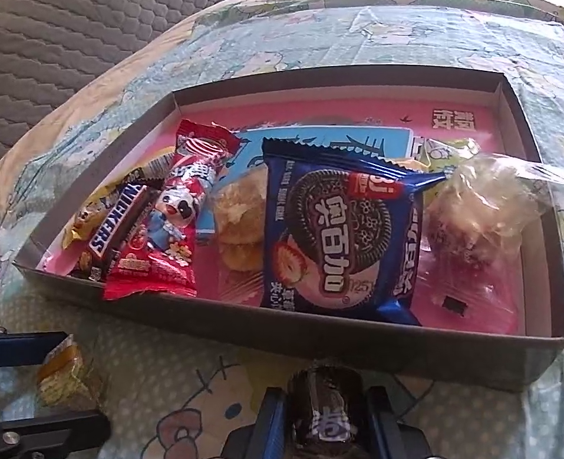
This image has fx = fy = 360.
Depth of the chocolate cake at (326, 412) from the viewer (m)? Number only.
0.096

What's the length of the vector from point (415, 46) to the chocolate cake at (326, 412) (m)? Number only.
0.398

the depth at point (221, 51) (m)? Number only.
0.504

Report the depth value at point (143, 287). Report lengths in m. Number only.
0.137

